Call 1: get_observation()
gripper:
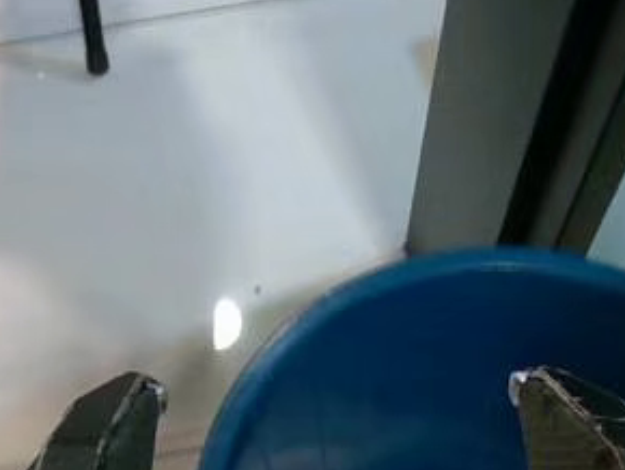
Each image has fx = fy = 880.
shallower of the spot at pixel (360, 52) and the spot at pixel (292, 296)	spot at pixel (292, 296)
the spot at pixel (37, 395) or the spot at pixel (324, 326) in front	spot at pixel (324, 326)
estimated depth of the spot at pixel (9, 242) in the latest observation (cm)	82.9
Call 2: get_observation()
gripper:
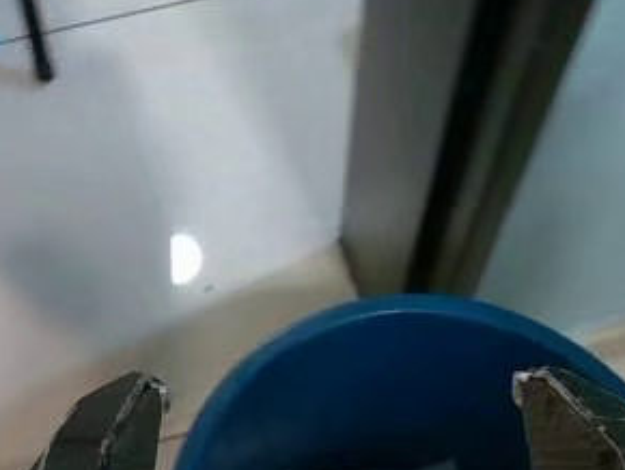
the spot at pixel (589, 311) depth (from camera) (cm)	76.6
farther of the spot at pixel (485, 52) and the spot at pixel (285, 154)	spot at pixel (285, 154)
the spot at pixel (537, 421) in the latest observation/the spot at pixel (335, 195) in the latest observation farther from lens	spot at pixel (335, 195) in the latest observation
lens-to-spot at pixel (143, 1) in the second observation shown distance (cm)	106.2
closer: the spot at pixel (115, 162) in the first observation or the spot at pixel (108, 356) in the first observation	spot at pixel (108, 356) in the first observation
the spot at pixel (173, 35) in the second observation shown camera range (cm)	103.7
